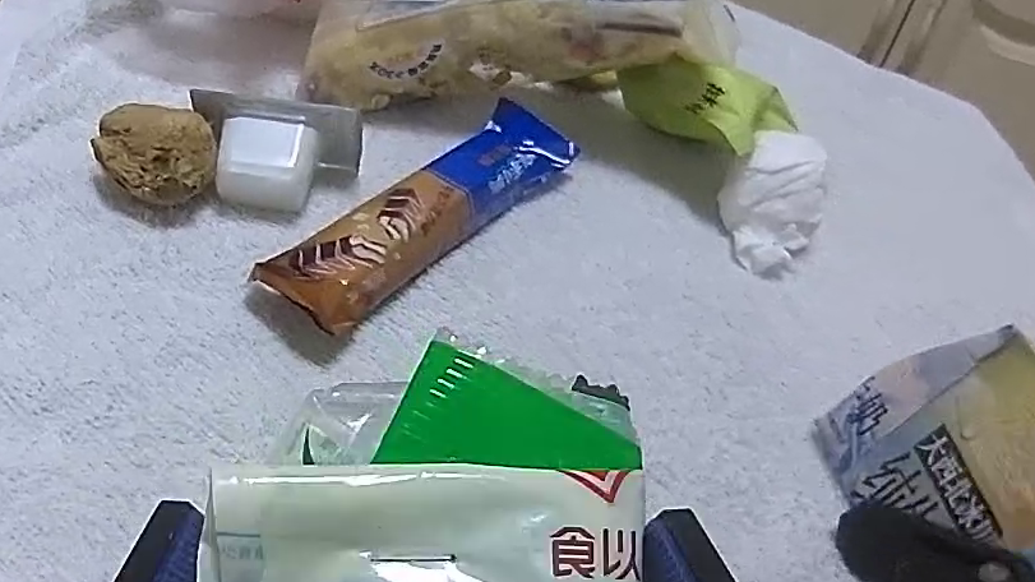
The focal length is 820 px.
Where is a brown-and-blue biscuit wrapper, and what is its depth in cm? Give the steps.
Pixel: (416, 231)
Endpoints: (395, 183), (444, 258)
Size in the image = √((444 - 395)² + (258 - 183)²) = 90 px
Actual size ≈ 2.6 cm
Distance = focal length × actual size / size in the image = 820 × 2.6 / 90 = 23.7 cm
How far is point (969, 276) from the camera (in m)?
0.281
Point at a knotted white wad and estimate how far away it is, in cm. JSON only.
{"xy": [774, 199], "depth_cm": 25.9}
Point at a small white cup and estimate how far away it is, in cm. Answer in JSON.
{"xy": [269, 164], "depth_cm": 23.2}
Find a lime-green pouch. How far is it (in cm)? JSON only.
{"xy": [697, 104], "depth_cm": 26.6}
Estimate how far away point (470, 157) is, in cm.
25.0
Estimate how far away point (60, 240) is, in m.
0.229
